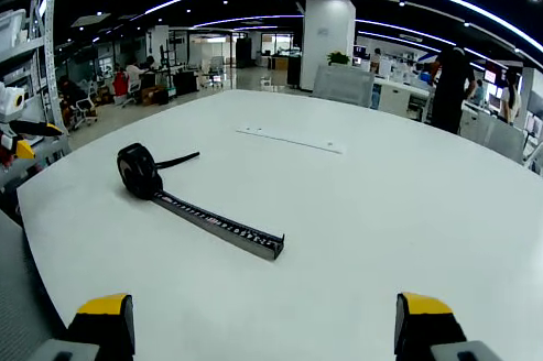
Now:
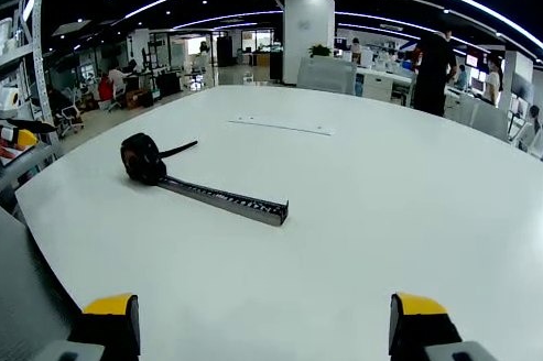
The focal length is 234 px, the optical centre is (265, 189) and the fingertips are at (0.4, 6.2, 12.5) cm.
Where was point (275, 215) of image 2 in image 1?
[269, 248]
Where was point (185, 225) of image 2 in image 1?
[174, 249]
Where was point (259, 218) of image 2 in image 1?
[252, 250]
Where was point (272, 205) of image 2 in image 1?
[267, 236]
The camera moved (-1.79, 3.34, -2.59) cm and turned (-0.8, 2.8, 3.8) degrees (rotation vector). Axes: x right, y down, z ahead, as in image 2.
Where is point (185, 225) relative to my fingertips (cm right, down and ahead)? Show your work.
In image 1: (174, 249)
Lens distortion: too large to triangulate
Depth by eye ≈ 29.7 cm
Right of the camera ≈ -10.7 cm
Down from the camera ≈ 4.7 cm
Offset = (right, down, depth) − fingertips = (-10.7, 4.7, 29.7) − (0.4, 6.2, 12.5) = (-11.1, -1.5, 17.2) cm
Between the fingers? no
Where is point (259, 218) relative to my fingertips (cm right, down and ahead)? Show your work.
In image 1: (252, 250)
Lens distortion: small
Without the rotation = (252, 250) rotated by (0.8, -2.8, -3.8) degrees = (245, 248)
Parallax in y = 248 − 218 = 30 px
Pixels from centre = 248 − 189 = 59 px
Depth = (focal length × move down − pixels from centre × move ahead) ÷ parallax = (234 × 3.34 − 59 × (-2.59)) ÷ 30 = (781.56 − (-152.81)) ÷ 30 = 934.37 ÷ 30 = 31.1 cm
Right of the camera = (x − centre x) × depth ÷ focal length = (259 − 265) × 31.1 ÷ 234 = -0.8 cm
Down from the camera = (y − centre y) × depth ÷ focal length = (218 − 189) × 31.1 ÷ 234 = 3.9 cm
Offset = (right, down, depth) − fingertips = (-0.8, 3.9, 31.1) − (0.4, 6.2, 12.5) = (-1.2, -2.3, 18.6) cm
Between the fingers? no
